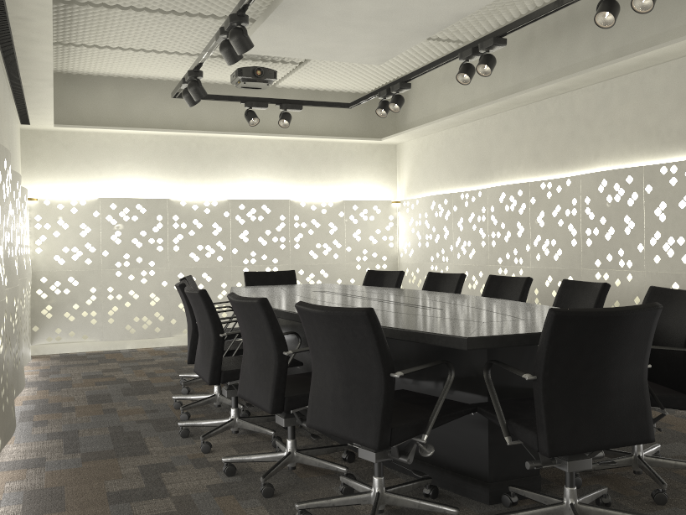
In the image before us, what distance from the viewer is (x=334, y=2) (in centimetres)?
368

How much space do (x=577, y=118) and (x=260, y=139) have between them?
337 centimetres

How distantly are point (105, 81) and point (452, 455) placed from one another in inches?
214

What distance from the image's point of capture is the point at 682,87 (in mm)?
4319

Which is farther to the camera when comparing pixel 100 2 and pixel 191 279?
pixel 191 279

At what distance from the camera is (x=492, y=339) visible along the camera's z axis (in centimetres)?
234

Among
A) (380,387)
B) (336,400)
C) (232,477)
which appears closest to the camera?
(380,387)

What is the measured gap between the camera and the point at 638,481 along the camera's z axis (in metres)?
2.90

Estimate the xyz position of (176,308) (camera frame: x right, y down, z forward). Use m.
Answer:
(-1.57, 0.48, 7.06)

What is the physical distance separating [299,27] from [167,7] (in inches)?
45.7

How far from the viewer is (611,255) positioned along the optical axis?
4.84 m

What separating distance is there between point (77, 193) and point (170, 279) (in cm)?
115

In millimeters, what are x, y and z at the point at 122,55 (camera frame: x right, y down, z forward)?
(-1763, -1614, 5978)

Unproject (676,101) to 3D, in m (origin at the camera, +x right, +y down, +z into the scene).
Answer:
(1.98, -0.92, 4.36)

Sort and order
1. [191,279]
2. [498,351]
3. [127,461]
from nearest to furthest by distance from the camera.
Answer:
[498,351]
[127,461]
[191,279]

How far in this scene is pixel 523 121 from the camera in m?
5.81

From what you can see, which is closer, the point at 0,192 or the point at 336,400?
the point at 336,400

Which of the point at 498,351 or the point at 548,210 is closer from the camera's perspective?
the point at 498,351

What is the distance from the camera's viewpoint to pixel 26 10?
11.0 feet

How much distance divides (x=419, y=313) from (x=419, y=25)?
5.86ft

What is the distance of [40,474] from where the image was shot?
10.5 ft

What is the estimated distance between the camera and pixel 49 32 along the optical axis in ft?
12.1

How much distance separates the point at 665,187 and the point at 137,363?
422cm
